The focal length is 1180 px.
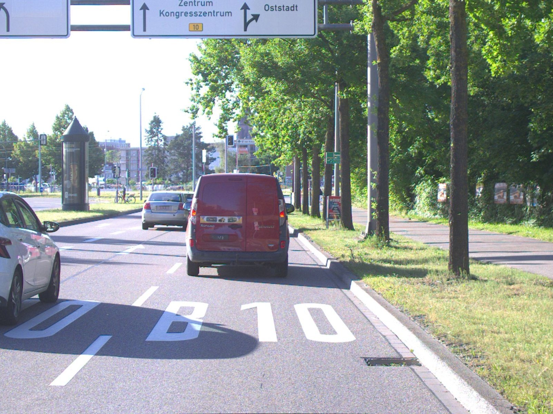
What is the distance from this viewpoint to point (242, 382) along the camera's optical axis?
9.04 m

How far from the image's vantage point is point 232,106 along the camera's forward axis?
6007 centimetres

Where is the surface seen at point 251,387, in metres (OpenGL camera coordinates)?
(-0.19, -1.35, -8.90)

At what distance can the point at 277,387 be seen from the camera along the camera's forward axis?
29.2ft

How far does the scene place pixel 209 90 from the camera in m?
55.6

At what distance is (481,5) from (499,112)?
2826cm

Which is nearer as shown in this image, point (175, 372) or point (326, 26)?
point (175, 372)

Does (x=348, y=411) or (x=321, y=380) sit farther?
(x=321, y=380)

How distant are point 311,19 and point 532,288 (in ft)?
56.5

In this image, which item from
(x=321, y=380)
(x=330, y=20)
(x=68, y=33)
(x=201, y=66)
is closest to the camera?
(x=321, y=380)

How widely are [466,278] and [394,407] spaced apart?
902 centimetres

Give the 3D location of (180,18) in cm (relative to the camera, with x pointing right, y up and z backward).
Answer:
(-256, 504, -3177)

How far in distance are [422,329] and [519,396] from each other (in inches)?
140

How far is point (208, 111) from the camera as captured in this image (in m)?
60.1

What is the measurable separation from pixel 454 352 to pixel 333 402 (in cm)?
198

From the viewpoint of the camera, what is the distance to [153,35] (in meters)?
31.9

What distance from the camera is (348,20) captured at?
3452 cm

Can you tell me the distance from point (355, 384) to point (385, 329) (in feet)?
11.8

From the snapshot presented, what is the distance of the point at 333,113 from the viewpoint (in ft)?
157

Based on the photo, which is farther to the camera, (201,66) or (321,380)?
(201,66)

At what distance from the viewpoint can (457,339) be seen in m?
10.6

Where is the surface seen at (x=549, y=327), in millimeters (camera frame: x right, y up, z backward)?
(2654, -1174, -11557)

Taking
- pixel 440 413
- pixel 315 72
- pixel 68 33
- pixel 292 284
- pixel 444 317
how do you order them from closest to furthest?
pixel 440 413 → pixel 444 317 → pixel 292 284 → pixel 68 33 → pixel 315 72
